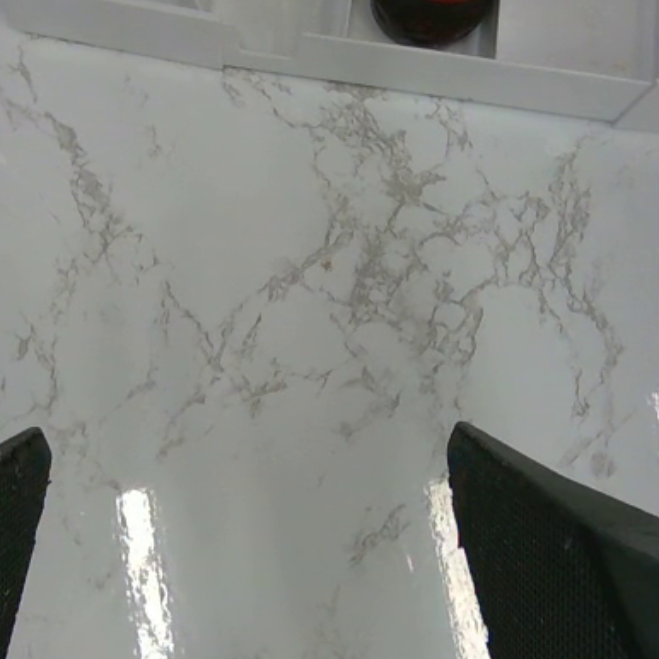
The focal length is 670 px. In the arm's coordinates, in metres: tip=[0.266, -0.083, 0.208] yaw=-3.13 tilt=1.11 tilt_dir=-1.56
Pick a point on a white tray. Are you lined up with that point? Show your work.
White tray: pixel (596, 31)
Going straight down, the gripper lands at: (246, 480)
Gap right in the image: about 0.204 m
Gap up in the image: about 0.255 m
Image right, in the arm's axes = (cos(yaw), sin(yaw)) = (cos(-3.13), sin(-3.13)) = (-1.000, -0.012)
Image up, in the arm's axes = (-sin(yaw), cos(yaw)) = (0.012, -1.000)
Move = gap right * image right + gap up * image up = 0.204 * (-1.000, -0.012) + 0.255 * (0.012, -1.000) = (-0.201, -0.257) m
Target = tip + move = (0.266, -0.083) + (-0.201, -0.257) = (0.065, -0.340) m
Length of the move = sqrt((-0.201)^2 + (-0.257)^2) = 0.326 m
Lined up (within 0.02 m)? 0.326 >= 0.02, so no
